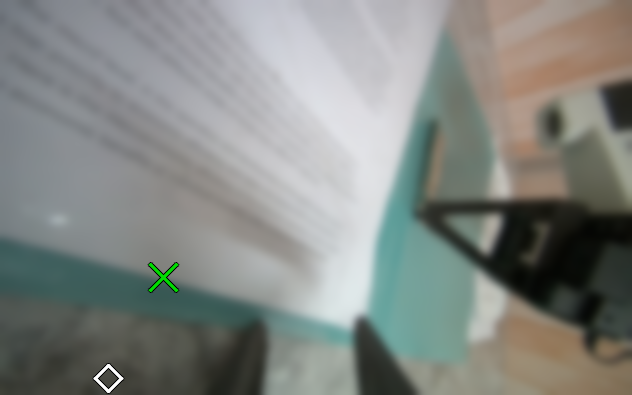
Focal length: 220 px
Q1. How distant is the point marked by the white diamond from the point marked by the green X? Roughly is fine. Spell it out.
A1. Twenty-eight millimetres

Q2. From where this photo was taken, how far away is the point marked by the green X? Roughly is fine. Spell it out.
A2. Seventy-two millimetres

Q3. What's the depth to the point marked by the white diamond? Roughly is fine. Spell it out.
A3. Sixty-three millimetres

